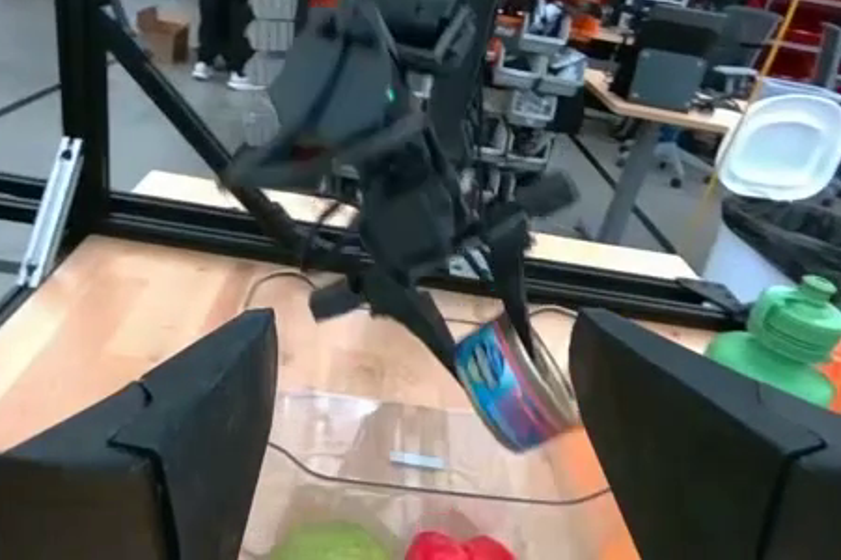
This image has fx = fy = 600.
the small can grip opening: 57 mm
